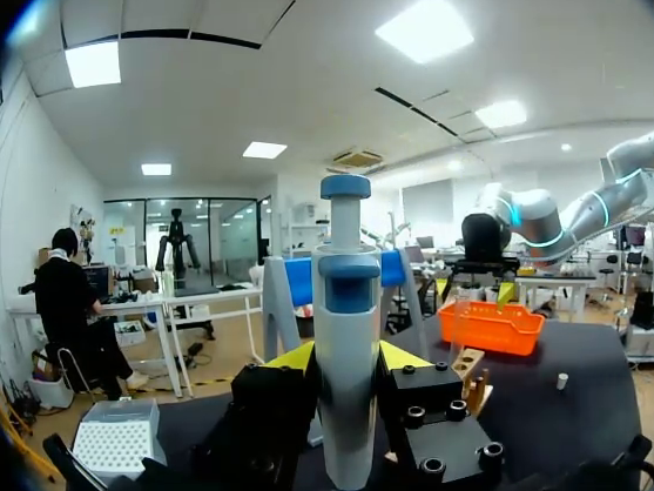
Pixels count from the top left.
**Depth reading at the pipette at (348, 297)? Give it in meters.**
0.08m

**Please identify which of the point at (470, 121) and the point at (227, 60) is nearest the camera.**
the point at (227, 60)

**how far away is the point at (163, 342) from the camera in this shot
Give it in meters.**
1.37m

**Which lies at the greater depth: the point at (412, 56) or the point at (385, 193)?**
the point at (385, 193)

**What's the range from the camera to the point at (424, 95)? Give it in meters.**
2.22m

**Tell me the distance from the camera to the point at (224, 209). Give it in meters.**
5.66m

